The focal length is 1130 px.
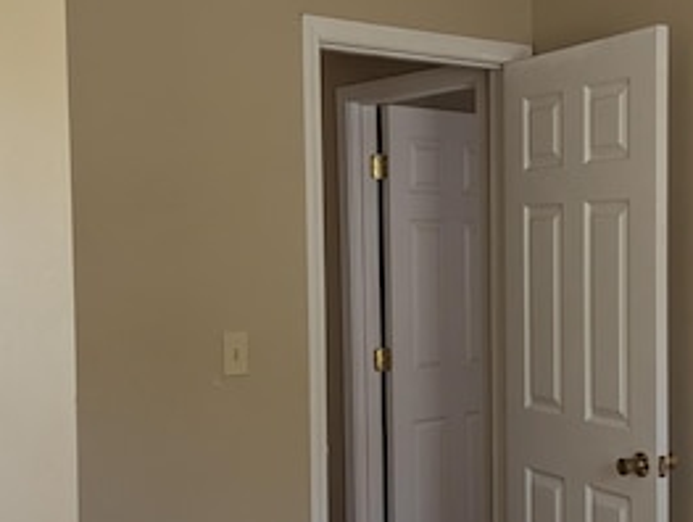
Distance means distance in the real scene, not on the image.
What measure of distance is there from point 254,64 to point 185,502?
1.15 m

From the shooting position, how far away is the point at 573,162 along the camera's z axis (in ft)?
10.4

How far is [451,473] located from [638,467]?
66.5 inches

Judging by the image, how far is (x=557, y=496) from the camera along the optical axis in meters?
3.26

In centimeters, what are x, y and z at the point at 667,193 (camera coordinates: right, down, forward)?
(88, -18, 303)

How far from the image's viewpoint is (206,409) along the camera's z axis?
2.92m

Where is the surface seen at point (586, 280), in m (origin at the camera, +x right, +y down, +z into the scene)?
(0.68, 0.06, 3.12)

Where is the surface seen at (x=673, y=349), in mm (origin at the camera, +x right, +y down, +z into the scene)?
(927, 250, 3118)

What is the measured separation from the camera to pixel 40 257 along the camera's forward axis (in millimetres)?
1925

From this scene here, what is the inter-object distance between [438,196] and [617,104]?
4.96ft

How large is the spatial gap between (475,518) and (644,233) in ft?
6.88

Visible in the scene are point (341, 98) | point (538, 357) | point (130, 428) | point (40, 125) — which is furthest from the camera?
point (341, 98)

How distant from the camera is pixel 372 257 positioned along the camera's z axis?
432 centimetres

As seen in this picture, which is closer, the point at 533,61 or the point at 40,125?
the point at 40,125

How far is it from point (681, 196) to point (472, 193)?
1.55 metres

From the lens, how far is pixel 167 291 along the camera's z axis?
9.41ft

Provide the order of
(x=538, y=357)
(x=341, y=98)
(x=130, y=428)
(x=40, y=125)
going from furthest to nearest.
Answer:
(x=341, y=98) → (x=538, y=357) → (x=130, y=428) → (x=40, y=125)

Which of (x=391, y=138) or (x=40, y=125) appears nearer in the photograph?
(x=40, y=125)

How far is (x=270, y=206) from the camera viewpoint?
9.96 feet

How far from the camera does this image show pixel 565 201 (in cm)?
320

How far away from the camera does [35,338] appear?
1.92 meters

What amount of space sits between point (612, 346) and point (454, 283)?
1.54 meters

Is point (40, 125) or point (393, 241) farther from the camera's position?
point (393, 241)
